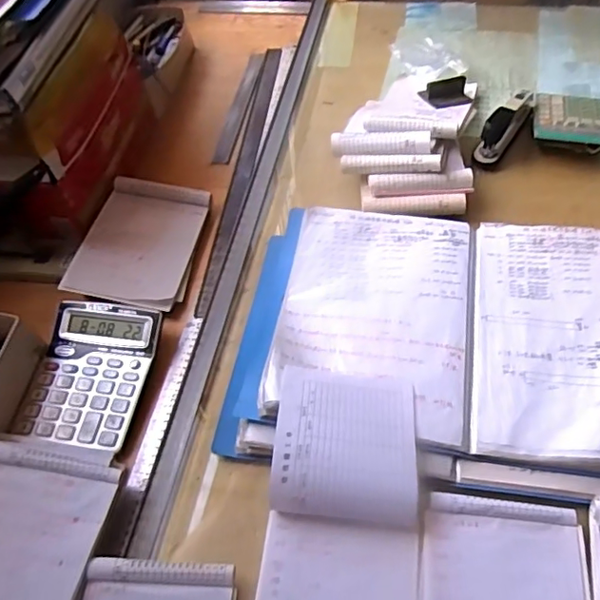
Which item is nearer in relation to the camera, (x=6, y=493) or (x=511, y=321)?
(x=6, y=493)

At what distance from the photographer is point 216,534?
51.6 centimetres

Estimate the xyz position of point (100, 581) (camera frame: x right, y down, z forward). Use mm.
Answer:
(-179, 253, 482)

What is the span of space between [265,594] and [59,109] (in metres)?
0.59

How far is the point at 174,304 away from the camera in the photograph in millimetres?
678

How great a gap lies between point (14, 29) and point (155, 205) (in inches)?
9.64

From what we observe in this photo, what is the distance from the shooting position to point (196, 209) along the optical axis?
0.77 m

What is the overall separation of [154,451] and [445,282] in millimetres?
377

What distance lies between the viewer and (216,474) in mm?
549

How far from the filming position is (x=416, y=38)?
94.9cm

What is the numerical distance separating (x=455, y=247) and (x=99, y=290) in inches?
17.15

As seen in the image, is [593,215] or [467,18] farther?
[467,18]

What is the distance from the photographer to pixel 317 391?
1.760 ft

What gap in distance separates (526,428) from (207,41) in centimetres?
89.0

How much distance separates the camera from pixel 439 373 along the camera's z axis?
55.7 cm

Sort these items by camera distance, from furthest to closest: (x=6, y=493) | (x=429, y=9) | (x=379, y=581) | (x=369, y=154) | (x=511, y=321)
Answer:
(x=429, y=9) > (x=369, y=154) > (x=511, y=321) > (x=6, y=493) > (x=379, y=581)

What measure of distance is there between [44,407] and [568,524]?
553mm

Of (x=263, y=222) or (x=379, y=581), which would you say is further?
(x=263, y=222)

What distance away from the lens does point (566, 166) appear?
0.75 m

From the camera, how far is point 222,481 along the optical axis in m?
0.55

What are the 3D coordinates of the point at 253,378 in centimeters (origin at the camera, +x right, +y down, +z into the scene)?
(-5.0, 8.6, 58.3)

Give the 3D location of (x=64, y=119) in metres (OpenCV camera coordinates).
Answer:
(-0.286, -0.219, 0.685)

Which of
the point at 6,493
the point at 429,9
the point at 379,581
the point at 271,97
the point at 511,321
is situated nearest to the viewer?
the point at 379,581
